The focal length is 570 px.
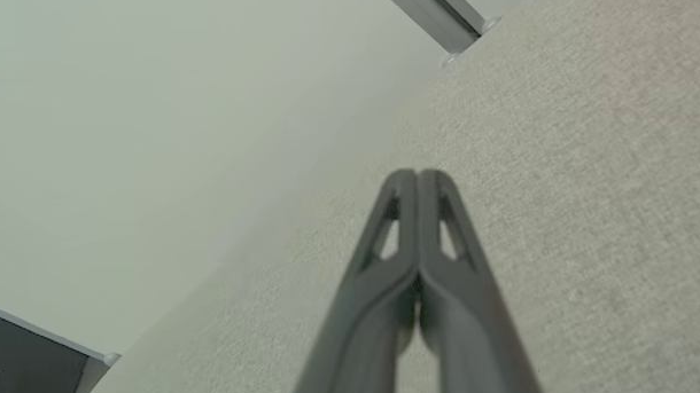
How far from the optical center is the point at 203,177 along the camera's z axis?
2.923 ft

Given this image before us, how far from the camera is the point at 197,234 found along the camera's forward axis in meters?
0.977

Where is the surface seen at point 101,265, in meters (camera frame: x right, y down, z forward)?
(-0.430, 0.117, 1.052)

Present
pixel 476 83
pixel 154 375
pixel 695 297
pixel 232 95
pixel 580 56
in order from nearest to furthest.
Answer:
pixel 695 297, pixel 580 56, pixel 476 83, pixel 154 375, pixel 232 95

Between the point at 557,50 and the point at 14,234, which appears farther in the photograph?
the point at 14,234

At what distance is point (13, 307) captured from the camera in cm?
114.9

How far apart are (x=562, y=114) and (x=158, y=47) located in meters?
0.620

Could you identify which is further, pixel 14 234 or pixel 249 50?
pixel 14 234

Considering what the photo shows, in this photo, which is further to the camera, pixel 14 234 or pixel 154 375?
pixel 14 234

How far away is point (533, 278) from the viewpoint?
8.67 inches

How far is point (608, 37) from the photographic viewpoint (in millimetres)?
266

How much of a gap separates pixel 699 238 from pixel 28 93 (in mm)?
864

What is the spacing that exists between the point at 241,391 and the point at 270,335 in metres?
0.037

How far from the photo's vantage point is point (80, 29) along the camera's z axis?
74.3 centimetres

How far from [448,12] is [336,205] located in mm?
389

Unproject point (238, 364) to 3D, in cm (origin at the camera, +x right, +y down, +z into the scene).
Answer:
(-7.2, 11.0, 39.0)

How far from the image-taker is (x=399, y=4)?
67.9cm

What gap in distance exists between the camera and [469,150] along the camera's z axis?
1.018 feet

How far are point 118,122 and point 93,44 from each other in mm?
121

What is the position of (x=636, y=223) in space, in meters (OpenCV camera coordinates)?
(0.104, 0.010, 0.195)

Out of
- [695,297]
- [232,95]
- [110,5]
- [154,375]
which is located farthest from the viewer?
[232,95]

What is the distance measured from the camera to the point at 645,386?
165mm
